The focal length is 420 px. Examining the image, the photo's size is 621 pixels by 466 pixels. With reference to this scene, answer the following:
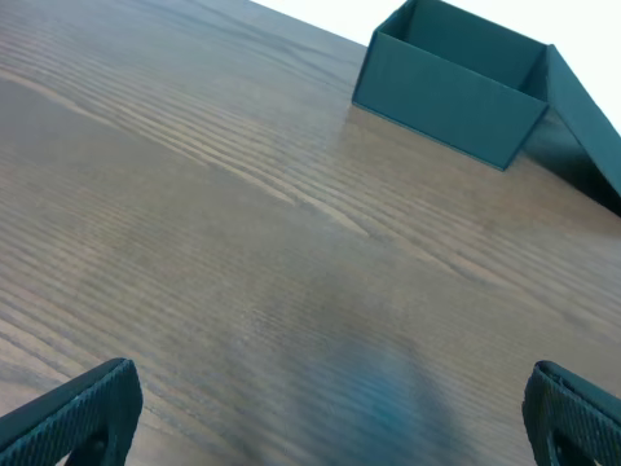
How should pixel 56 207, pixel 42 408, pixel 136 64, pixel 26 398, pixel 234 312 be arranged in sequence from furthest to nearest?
pixel 136 64 → pixel 56 207 → pixel 234 312 → pixel 26 398 → pixel 42 408

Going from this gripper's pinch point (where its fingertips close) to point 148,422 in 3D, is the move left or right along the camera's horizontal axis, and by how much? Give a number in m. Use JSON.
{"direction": "left", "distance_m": 0.081}

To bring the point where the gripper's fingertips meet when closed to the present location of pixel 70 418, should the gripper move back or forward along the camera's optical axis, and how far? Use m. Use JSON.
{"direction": "back", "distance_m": 0.022}

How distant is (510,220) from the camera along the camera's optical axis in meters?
0.376

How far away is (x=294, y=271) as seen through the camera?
28.6 cm

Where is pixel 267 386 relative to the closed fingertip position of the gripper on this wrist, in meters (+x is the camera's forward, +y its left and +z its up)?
(0.133, 0.027, -0.049)

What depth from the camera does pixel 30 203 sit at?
0.910 feet

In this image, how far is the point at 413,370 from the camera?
25.2 centimetres

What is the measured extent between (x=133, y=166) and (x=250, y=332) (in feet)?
0.532

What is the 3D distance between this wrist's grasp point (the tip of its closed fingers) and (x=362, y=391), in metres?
0.155

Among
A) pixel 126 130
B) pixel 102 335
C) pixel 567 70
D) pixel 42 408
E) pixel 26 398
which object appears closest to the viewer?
pixel 42 408

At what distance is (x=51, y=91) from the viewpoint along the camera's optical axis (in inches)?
14.18

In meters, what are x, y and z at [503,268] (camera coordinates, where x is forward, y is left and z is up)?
(0.331, -0.156, -0.029)

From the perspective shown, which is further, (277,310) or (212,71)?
(212,71)

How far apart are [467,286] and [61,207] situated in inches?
11.31

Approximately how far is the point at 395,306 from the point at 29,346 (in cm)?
21.0

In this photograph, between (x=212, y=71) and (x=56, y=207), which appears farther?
(x=212, y=71)

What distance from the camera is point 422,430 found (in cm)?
22.9

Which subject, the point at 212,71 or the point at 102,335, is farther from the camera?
the point at 212,71

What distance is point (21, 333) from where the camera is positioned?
0.723ft

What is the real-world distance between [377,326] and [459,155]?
244mm

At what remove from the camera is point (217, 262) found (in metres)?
0.277

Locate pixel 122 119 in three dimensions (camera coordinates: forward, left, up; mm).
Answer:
(354, 156, 94)

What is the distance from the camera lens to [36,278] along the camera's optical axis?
24.3 centimetres

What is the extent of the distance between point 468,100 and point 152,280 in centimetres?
32.7

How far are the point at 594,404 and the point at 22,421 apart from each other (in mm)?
93

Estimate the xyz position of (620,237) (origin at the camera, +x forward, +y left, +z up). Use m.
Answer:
(0.398, -0.306, -0.005)
